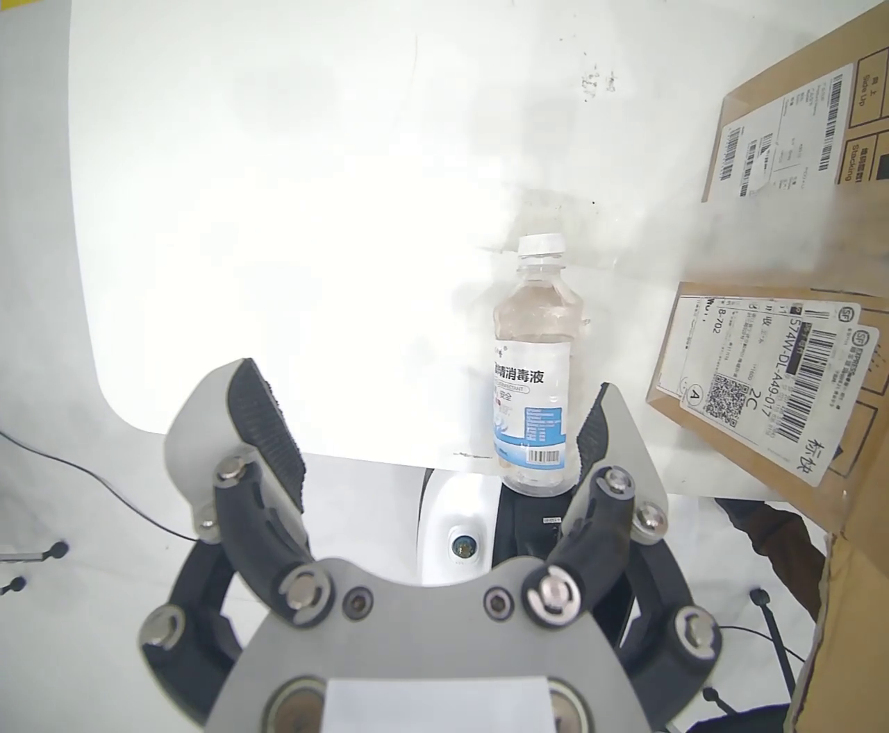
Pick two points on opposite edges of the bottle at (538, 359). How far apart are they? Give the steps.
Physical size ≈ 17.8 cm
Edges: (538, 234), (538, 495)
Size in pixels = 495 - 234 = 261 px
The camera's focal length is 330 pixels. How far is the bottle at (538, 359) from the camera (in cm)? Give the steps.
Depth = focal length × physical size / size in pixels = 330 × 17.8 / 261 = 22.5 cm
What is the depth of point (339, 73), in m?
0.220
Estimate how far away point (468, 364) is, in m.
0.278
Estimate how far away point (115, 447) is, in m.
1.036
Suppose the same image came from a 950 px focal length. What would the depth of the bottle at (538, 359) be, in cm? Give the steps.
Depth = focal length × physical size / size in pixels = 950 × 17.8 / 261 = 64.8 cm
